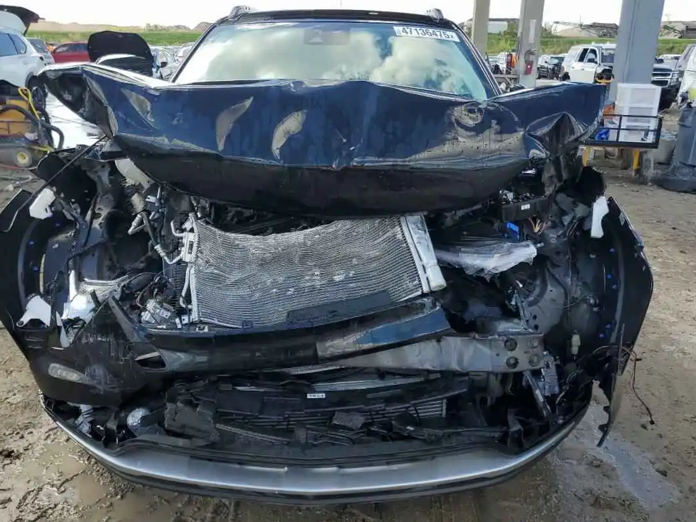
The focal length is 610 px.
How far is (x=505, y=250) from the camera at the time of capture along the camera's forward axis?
2.35 meters

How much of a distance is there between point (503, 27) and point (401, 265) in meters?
37.7

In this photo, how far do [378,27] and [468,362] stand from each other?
7.35ft

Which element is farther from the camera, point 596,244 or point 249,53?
point 249,53

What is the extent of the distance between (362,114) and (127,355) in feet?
3.83

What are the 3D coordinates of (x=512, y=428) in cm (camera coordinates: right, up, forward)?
(58, -59, 218)

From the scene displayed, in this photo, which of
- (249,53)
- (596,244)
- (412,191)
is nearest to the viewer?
(412,191)

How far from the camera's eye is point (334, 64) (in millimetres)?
3285

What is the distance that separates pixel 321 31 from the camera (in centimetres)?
346

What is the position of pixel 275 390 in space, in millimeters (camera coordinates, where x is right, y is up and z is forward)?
(-258, -459, 2164)

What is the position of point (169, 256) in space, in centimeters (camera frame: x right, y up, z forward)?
(-71, 2, 241)

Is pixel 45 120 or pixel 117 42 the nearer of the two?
pixel 117 42

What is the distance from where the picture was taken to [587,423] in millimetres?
3106

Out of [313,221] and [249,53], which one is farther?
[249,53]

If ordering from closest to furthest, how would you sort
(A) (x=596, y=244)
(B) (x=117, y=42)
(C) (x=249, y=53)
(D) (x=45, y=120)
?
(A) (x=596, y=244)
(C) (x=249, y=53)
(B) (x=117, y=42)
(D) (x=45, y=120)

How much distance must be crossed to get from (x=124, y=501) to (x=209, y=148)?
1.49m

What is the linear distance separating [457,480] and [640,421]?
1.58 meters

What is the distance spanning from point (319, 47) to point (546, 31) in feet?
185

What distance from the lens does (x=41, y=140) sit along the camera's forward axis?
785 centimetres

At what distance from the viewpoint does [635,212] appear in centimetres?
729

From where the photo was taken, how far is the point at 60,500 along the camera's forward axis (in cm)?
247

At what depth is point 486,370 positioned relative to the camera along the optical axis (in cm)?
209

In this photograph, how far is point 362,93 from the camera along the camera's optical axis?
2.18 m
